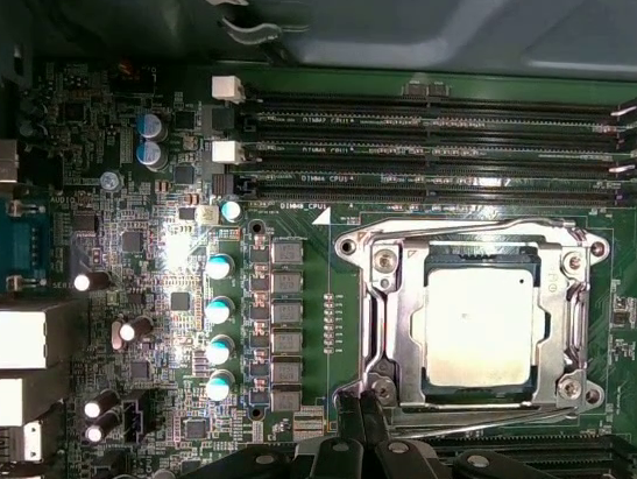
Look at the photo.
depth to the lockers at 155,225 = No lockers in this image
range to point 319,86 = 168 millimetres
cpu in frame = Yes
